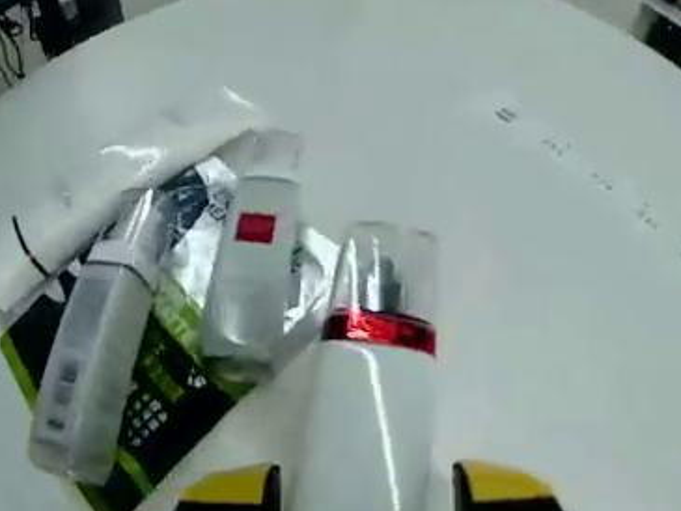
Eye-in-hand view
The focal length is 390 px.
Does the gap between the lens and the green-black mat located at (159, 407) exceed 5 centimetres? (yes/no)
yes

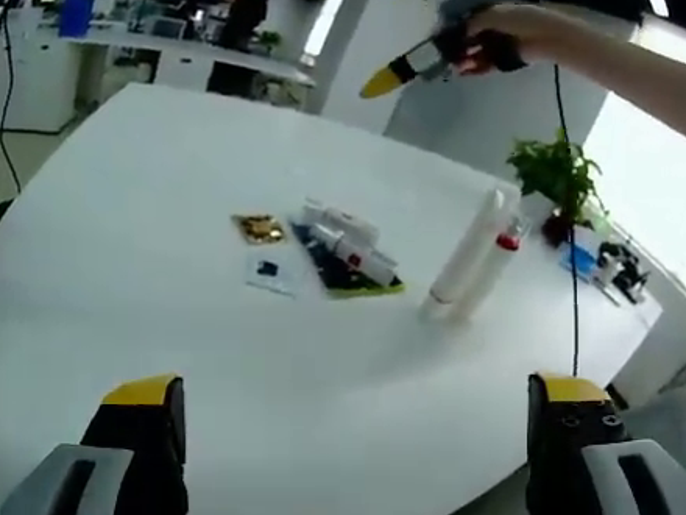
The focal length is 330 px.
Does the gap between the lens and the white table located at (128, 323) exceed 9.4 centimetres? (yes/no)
yes

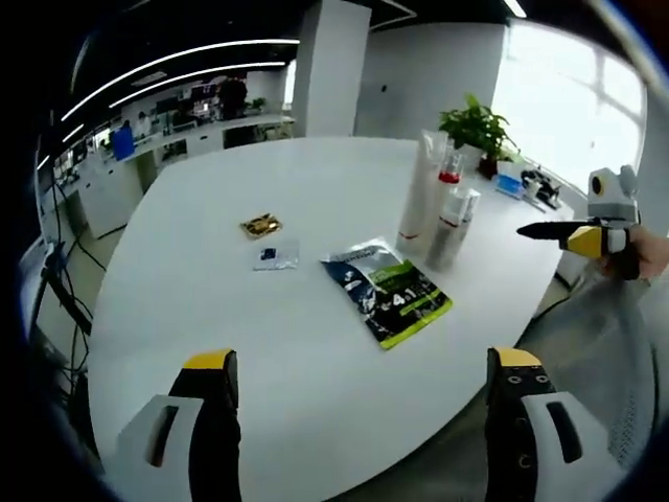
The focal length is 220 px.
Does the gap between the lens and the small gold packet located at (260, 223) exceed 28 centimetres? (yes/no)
yes

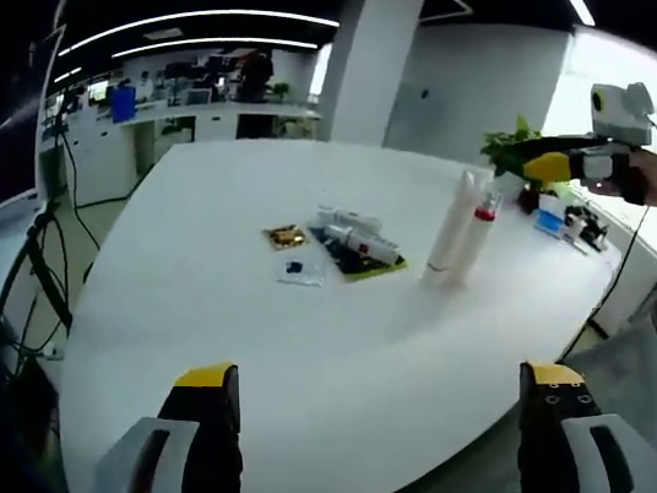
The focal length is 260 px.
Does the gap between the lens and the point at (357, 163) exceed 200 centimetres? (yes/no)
no

